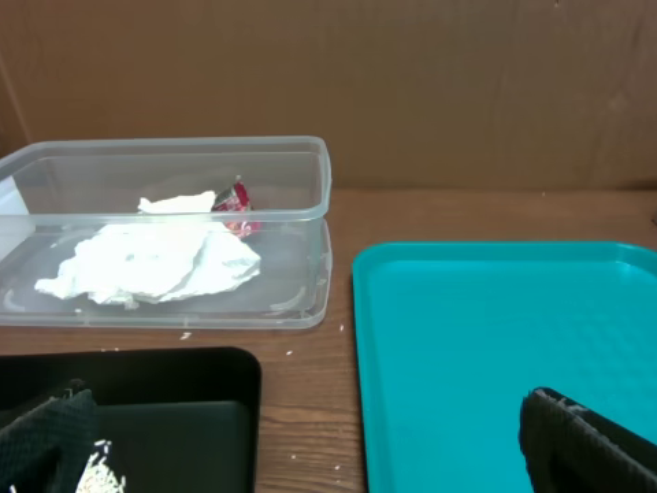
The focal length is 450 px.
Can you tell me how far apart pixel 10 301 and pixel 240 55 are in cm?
37.8

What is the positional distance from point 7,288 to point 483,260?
1.458 feet

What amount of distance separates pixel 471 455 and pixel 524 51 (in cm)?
46.5

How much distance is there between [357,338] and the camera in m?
0.337

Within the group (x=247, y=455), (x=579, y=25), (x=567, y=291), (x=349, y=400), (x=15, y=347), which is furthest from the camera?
(x=579, y=25)

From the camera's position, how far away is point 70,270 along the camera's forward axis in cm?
37.7

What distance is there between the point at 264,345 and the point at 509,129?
0.428 m

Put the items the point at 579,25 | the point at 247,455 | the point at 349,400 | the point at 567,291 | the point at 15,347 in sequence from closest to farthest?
1. the point at 247,455
2. the point at 349,400
3. the point at 15,347
4. the point at 567,291
5. the point at 579,25

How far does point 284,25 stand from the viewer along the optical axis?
1.737 ft

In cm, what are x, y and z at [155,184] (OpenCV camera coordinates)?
(-19.6, -7.0, 49.5)

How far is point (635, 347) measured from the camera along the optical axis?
0.351m

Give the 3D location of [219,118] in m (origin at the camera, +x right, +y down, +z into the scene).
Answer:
(-0.148, -0.174, 0.600)

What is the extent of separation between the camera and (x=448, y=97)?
561 mm

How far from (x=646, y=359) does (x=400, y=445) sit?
208mm

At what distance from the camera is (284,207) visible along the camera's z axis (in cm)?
50.9

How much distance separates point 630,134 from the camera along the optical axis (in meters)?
0.578

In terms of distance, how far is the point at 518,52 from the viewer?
53.0 centimetres

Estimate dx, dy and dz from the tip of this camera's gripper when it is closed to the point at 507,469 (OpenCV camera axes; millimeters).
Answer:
(108, 95, 165)

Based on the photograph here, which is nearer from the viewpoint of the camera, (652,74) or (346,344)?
(346,344)

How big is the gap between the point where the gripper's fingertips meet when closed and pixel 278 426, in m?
0.212

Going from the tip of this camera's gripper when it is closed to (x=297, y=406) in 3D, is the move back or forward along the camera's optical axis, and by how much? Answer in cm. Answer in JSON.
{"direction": "forward", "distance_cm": 20.7}

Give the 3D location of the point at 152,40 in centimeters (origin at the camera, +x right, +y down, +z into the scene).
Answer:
(-22.6, -26.4, 55.9)

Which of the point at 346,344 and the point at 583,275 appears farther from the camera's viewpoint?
the point at 583,275

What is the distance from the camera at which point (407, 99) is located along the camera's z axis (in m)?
0.564

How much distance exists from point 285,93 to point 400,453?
0.453m

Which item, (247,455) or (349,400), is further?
(349,400)

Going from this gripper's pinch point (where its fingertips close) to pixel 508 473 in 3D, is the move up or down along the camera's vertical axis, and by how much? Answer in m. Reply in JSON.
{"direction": "down", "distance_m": 0.097}
